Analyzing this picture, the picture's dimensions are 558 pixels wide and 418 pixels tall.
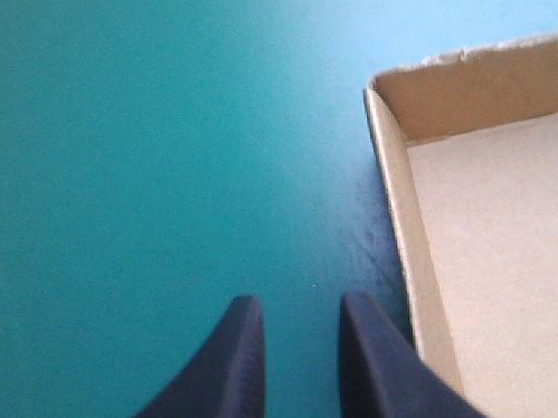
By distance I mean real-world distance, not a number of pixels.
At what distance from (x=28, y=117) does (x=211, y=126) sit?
13.3 cm

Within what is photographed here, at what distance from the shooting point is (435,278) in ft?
0.96

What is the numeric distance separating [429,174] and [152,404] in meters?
0.26

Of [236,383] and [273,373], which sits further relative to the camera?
[273,373]

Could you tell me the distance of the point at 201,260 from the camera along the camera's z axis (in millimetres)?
348

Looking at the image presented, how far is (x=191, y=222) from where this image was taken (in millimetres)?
352

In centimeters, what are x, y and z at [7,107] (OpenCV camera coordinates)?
(-18.9, -7.1, 39.3)

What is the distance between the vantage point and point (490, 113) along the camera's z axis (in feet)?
0.96

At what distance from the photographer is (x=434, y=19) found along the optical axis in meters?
0.33

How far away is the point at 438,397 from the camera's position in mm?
78

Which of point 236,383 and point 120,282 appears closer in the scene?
point 236,383

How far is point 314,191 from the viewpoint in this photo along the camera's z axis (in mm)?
338

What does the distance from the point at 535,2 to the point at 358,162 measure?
140 mm

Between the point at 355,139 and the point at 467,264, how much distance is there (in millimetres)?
99

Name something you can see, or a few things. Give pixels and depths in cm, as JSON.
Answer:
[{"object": "box", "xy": [525, 263], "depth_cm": 30.2}]

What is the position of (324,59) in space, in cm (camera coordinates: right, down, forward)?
(2.9, -9.5, 34.7)

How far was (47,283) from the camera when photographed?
0.37 m
